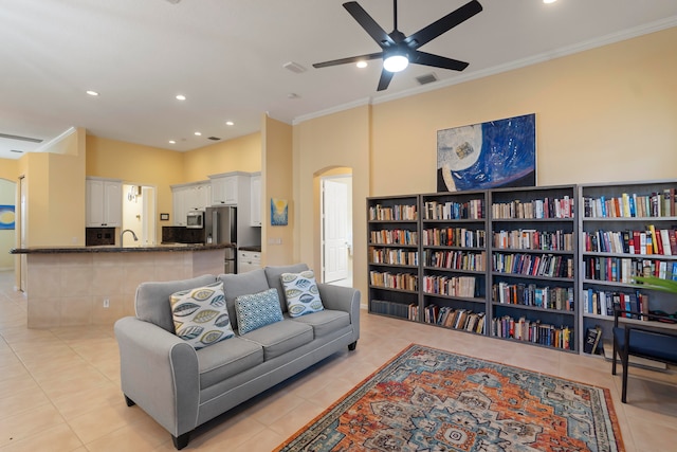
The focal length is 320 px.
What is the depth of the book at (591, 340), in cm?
335.9
